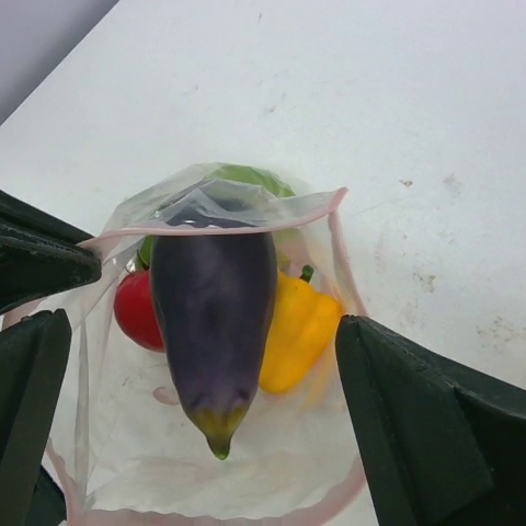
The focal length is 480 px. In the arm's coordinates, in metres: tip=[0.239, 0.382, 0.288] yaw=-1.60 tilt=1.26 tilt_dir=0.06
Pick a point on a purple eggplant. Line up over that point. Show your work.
Purple eggplant: pixel (212, 271)
Spot straight below the gripper: (278, 386)
Offset right in the image ≈ -0.023 m
Offset up in the image ≈ 0.054 m
Image right, in the arm's axes = (cos(yaw), sin(yaw)) = (cos(-1.60), sin(-1.60)) = (-0.029, -1.000)
Image up, in the arm's axes = (-sin(yaw), cos(yaw)) = (1.000, -0.029)
Move = offset right × image right + offset up × image up = -0.023 × (-0.029, -1.000) + 0.054 × (1.000, -0.029) = (0.055, 0.021) m
New position = tip + move = (0.239, 0.382) + (0.055, 0.021) = (0.294, 0.403) m
Length of the move = √(0.055² + 0.021²) = 0.059 m
Lined up already (within 0.02 m)? 0.059 ≥ 0.02, so no
